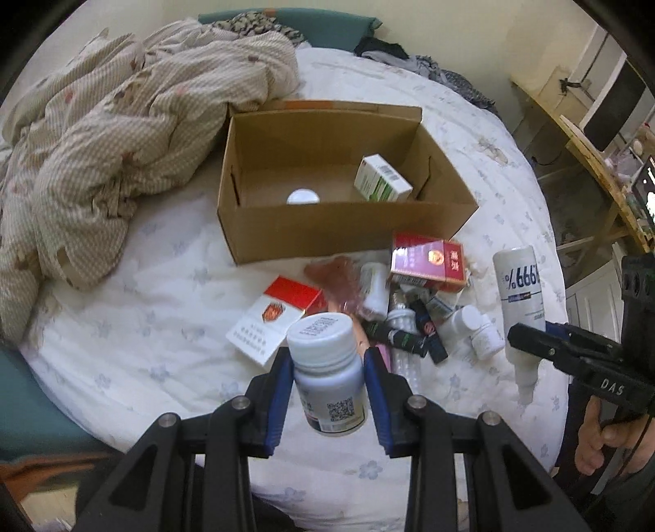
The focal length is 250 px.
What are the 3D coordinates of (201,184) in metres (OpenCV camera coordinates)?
(-0.194, -0.158, 0.326)

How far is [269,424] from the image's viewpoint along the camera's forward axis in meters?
0.071

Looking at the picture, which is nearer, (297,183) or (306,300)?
(306,300)

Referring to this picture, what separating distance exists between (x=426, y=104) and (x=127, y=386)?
0.898m

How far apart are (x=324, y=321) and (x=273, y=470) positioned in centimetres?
17.7

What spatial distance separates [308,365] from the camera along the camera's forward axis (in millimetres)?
100

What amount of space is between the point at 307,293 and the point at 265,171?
0.768 ft

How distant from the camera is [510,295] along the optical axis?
15.5cm

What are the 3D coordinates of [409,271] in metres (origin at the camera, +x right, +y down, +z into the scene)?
(0.081, -0.017, 0.247)

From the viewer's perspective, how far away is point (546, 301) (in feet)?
1.087

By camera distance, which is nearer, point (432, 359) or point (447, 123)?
point (432, 359)

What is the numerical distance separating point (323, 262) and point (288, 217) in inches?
3.41

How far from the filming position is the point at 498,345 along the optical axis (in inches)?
9.66

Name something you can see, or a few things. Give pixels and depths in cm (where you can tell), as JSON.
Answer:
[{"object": "bed sheet", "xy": [123, 327], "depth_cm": 21.9}, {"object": "crumpled checked blanket", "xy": [102, 143]}, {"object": "red-and-white carton", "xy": [274, 319], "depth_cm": 22.3}, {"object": "green-and-white carton", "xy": [381, 180], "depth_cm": 30.9}, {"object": "open cardboard box", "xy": [328, 233], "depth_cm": 25.7}, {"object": "white round lid", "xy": [303, 197]}]

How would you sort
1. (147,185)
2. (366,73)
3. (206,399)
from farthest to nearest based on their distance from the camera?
1. (366,73)
2. (147,185)
3. (206,399)

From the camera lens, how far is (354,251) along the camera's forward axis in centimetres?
30.3

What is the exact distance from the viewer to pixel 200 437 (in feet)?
0.201

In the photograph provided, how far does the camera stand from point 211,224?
0.301m
